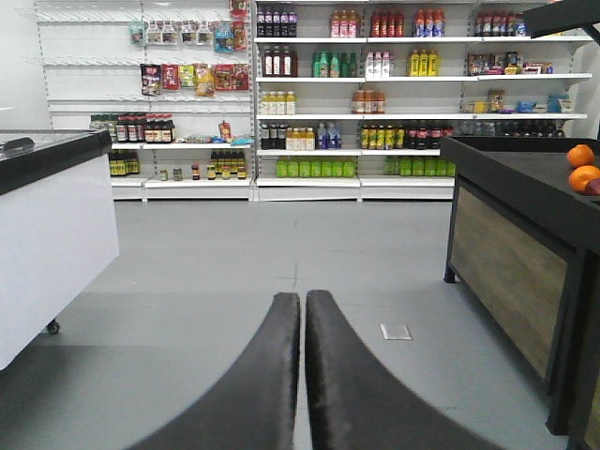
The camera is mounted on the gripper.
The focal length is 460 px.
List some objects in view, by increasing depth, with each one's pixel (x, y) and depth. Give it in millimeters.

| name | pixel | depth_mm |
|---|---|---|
| orange fruit | [581, 175] | 1224 |
| orange fruit | [580, 155] | 1425 |
| black display counter | [527, 245] | 1549 |
| yellow bottle | [433, 58] | 3765 |
| yellow bottle | [424, 55] | 3770 |
| yellow bottle | [413, 68] | 3808 |
| snack bag | [238, 27] | 3907 |
| snack bag | [150, 74] | 3983 |
| snack bag | [186, 72] | 3993 |
| snack bag | [223, 74] | 3997 |
| snack bag | [171, 81] | 4016 |
| snack bag | [204, 84] | 4021 |
| green bottle | [418, 162] | 4033 |
| green bottle | [406, 162] | 4035 |

